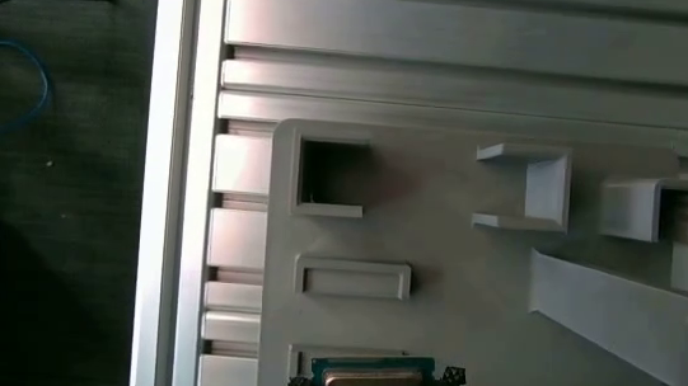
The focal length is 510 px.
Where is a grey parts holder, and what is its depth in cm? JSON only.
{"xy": [644, 208], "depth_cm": 23.5}
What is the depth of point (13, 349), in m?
1.104
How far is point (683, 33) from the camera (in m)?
0.274
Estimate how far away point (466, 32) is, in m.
0.272
